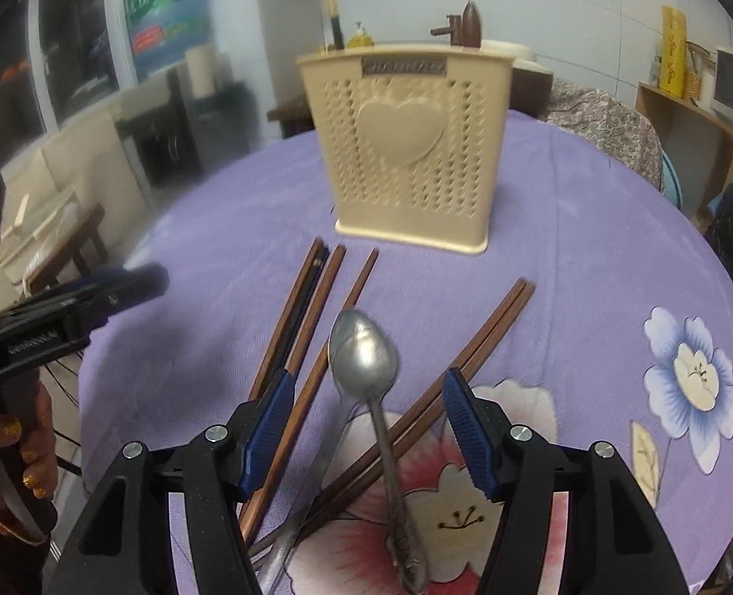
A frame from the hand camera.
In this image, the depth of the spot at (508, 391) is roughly 15.4 centimeters.
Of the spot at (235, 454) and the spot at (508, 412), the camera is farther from the spot at (508, 412).
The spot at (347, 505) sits 12.3 centimeters from the camera.
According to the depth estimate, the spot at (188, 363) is 18.7 centimeters from the camera.
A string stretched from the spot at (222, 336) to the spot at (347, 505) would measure 14.2 centimeters.
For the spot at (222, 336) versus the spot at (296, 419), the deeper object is the spot at (222, 336).
